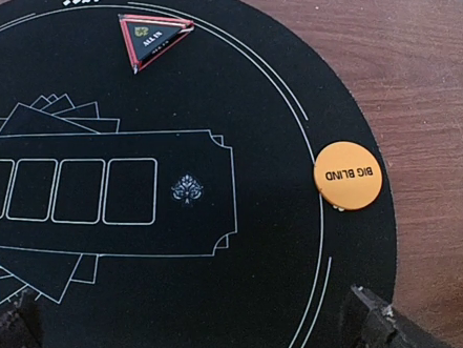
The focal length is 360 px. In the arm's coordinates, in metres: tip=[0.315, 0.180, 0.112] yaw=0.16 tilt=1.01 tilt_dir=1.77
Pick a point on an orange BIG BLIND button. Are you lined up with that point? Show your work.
Orange BIG BLIND button: pixel (348, 172)
Where the gripper would land if lowered straight down: (207, 328)
Offset right in the image ≈ 0.095 m
Offset up in the image ≈ 0.089 m
Image right, in the arm's axes = (cos(yaw), sin(yaw)) = (cos(0.16), sin(0.16)) = (0.987, 0.159)
Image up, in the arm's axes = (-sin(yaw), cos(yaw)) = (-0.159, 0.987)
Move = offset right · image right + offset up · image up = 0.095 · (0.987, 0.159) + 0.089 · (-0.159, 0.987) = (0.080, 0.103) m
Goal = tip + move = (0.315, 0.180) + (0.080, 0.103) = (0.395, 0.283) m
Distance to move = √(0.080² + 0.103²) = 0.130 m
Lined up (within 0.02 m)? 0.130 ≥ 0.02, so no
